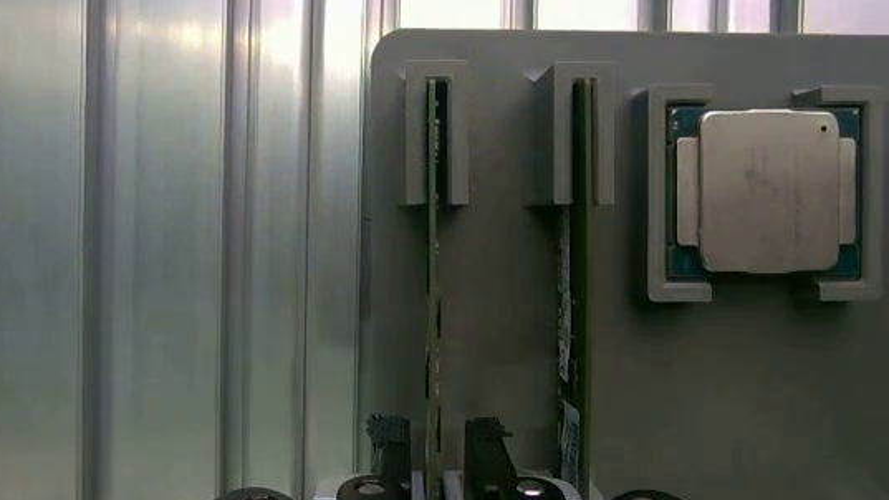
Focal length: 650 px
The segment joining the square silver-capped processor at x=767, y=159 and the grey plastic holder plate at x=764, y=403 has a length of 7 cm.
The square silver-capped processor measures 4 cm across.
